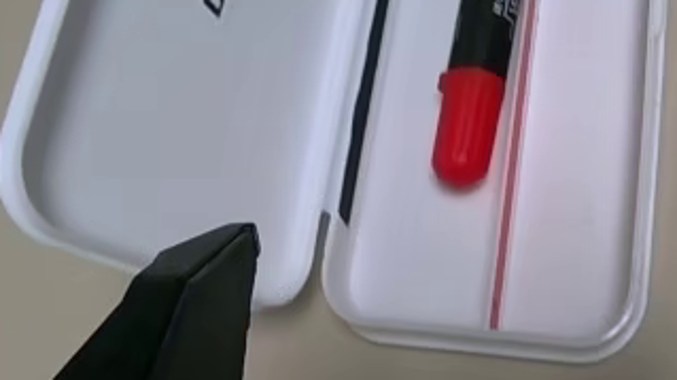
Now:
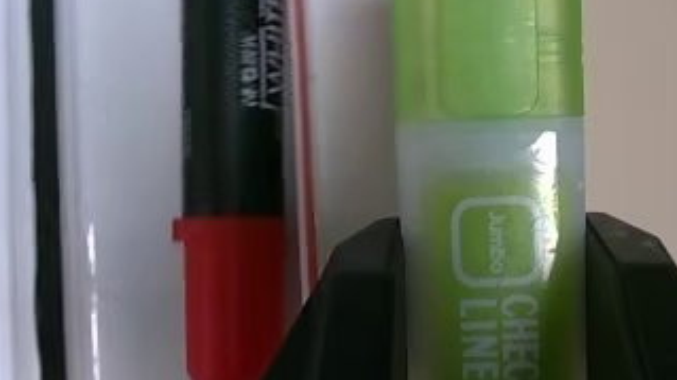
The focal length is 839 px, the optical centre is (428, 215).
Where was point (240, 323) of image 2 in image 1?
[470, 126]
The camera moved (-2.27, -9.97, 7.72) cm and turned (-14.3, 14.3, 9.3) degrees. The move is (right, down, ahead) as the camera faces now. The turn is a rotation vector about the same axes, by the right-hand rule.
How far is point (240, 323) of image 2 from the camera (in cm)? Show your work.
In image 1: (470, 126)
Lens distortion: small
With the camera's turn undone = (470, 126) rotated by (14.3, -14.3, -9.3) degrees = (220, -89)
Disparity in y = -89 - 323 = -412 px
Pixels from centre = -89 - 215 = -304 px
Depth = (focal length * move down - pixels from centre * move ahead) / disparity = (839 * (-9.97) - (-304) * 7.72) / (-412) = (-8364.83 - (-2346.88)) / (-412) = -6017.95 / (-412) = 14.6 cm
